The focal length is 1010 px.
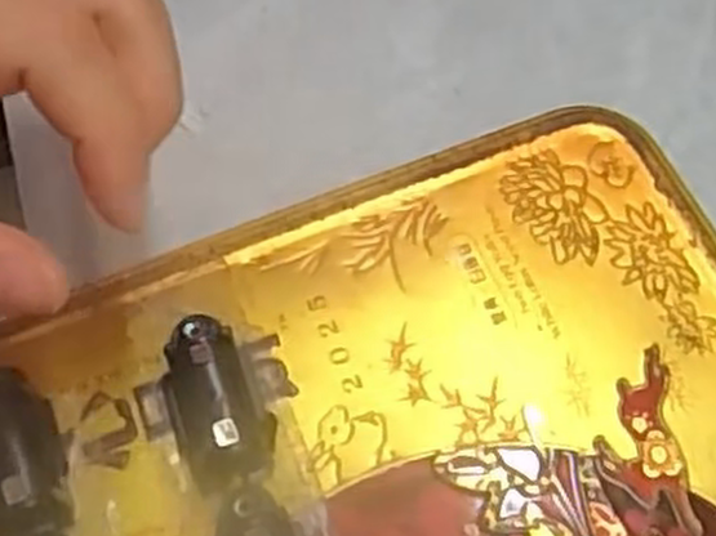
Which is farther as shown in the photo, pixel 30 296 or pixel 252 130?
pixel 252 130

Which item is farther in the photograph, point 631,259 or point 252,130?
point 252,130

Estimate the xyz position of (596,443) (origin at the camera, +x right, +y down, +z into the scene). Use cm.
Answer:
(5.0, 3.7, 21.6)

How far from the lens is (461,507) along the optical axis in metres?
0.21

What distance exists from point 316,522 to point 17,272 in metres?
0.08

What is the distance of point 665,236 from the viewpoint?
0.786ft

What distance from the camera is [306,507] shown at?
0.693 feet

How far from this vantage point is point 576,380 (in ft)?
0.73

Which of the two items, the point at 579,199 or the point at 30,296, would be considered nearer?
the point at 30,296

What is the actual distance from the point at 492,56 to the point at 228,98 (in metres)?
0.07

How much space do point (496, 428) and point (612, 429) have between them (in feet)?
0.08

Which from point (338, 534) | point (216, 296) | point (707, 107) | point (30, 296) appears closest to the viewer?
point (30, 296)

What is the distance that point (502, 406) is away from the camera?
0.727 feet

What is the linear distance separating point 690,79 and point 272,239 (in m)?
0.12

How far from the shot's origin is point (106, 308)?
0.23 meters

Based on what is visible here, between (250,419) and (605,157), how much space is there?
108 mm

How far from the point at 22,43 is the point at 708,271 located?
15.7cm

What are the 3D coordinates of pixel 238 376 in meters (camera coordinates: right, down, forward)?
(-0.025, 0.022, 0.214)

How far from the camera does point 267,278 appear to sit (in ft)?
0.77

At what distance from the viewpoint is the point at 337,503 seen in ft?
0.70

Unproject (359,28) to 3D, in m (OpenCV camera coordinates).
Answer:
(0.000, -0.068, 0.282)

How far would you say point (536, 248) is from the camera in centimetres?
23.8

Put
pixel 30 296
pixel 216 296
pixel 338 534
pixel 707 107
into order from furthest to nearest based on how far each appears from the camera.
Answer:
1. pixel 707 107
2. pixel 216 296
3. pixel 338 534
4. pixel 30 296
